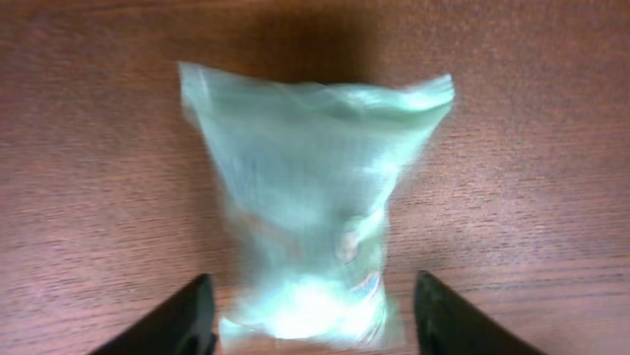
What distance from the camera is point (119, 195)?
0.445ft

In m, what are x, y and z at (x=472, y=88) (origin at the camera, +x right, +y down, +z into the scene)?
(0.065, -0.037, 0.132)

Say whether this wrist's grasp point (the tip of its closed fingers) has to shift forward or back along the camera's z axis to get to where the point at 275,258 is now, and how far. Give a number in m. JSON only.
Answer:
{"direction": "forward", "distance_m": 0.055}

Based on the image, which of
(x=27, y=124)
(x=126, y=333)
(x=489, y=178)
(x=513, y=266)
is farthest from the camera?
(x=513, y=266)

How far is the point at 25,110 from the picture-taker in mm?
119

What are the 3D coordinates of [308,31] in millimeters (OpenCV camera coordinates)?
(-3, -54, 118)

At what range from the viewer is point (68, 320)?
0.158m

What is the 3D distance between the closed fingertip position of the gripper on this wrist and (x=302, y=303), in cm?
7.2

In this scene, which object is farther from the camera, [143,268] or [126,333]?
[143,268]

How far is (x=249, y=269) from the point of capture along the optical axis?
0.154m

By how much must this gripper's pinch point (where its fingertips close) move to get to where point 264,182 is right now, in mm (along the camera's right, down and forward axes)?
(-21, -32, 39)

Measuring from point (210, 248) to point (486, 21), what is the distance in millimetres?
151

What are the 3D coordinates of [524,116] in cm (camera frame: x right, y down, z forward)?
(9.1, -2.7, 13.9)

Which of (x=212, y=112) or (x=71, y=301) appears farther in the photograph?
(x=71, y=301)

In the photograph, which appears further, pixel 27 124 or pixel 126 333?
pixel 27 124

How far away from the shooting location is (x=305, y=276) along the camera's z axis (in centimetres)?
15.5

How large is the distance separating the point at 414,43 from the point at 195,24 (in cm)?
8.2

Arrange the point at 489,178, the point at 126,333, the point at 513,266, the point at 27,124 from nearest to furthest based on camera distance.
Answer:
the point at 126,333 → the point at 27,124 → the point at 489,178 → the point at 513,266

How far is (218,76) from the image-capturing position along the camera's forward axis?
0.120 metres

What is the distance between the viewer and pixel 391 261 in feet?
0.533

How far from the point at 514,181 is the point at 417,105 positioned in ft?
0.212

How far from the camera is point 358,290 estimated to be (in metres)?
0.163

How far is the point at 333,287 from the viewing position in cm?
15.9

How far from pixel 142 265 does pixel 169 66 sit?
0.305 feet

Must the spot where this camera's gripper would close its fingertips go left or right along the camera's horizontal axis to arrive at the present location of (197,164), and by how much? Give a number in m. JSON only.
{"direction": "left", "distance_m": 0.049}

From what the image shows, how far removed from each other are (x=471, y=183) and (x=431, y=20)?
0.245ft

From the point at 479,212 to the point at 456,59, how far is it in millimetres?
74
